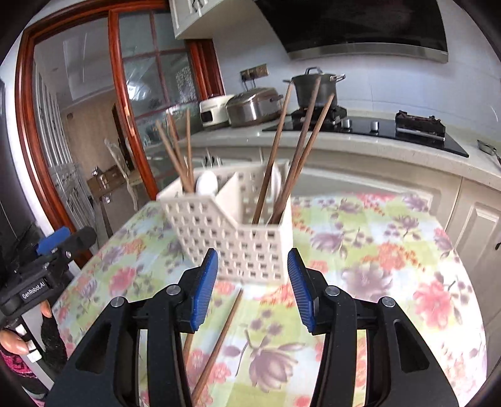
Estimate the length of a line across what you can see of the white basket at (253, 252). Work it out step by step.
Real size ≈ 16.0 cm
Edge pixels: (221, 166), (228, 278)
Size in the image = √((228 − 221)² + (278 − 166)²) = 112 px
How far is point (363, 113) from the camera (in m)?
0.84
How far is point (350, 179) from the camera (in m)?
0.56
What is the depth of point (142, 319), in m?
0.06
